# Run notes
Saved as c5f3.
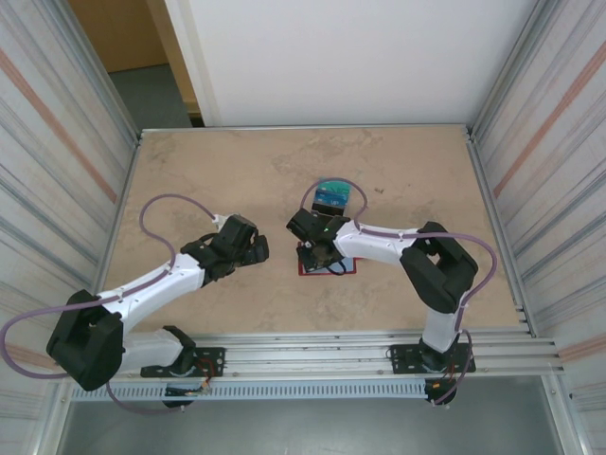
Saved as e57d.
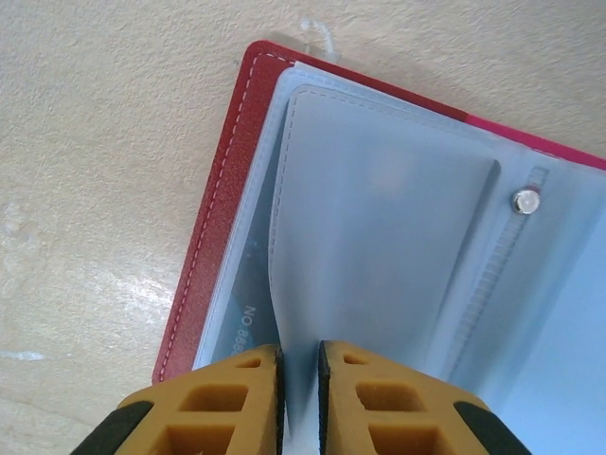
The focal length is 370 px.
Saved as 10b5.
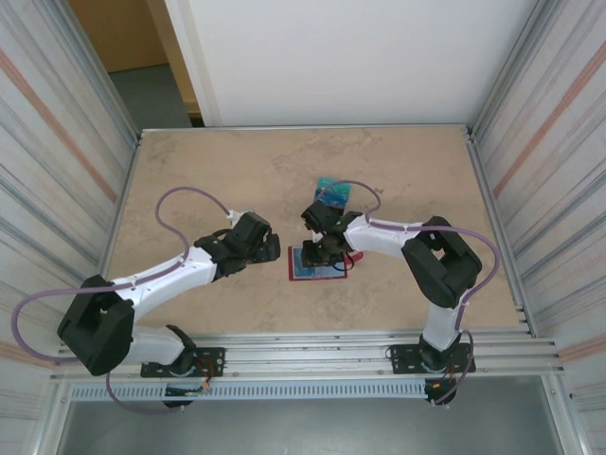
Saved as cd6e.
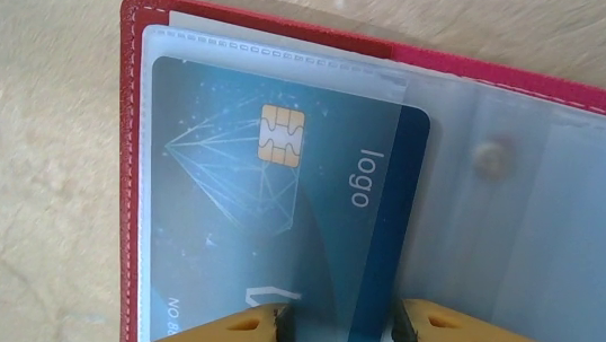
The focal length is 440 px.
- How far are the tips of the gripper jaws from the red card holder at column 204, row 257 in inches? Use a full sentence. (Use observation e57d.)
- From the end effector fingertips to the red card holder at column 204, row 257 it is 1.6 inches.
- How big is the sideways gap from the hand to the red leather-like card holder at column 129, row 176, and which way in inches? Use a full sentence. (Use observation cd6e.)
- The horizontal offset in the image from the tool tip to the red leather-like card holder at column 129, row 176 is 1.9 inches left.
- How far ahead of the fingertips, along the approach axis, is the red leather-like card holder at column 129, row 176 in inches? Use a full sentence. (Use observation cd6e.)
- The approach-axis offset between the TCP and the red leather-like card holder at column 129, row 176 is 0.7 inches.
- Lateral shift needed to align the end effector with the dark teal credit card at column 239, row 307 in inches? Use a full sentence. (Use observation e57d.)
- The TCP must translate sideways to align with the dark teal credit card at column 239, row 307, by 0.7 inches left.
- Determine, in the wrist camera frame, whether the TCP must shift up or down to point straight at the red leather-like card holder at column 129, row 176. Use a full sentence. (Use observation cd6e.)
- In the wrist camera image, pointing straight at the red leather-like card holder at column 129, row 176 requires the gripper to move up.
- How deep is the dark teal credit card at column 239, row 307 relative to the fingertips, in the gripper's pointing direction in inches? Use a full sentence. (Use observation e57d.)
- Moving straight along its axis, the tool tip reaches the level of the dark teal credit card at column 239, row 307 after 0.6 inches.
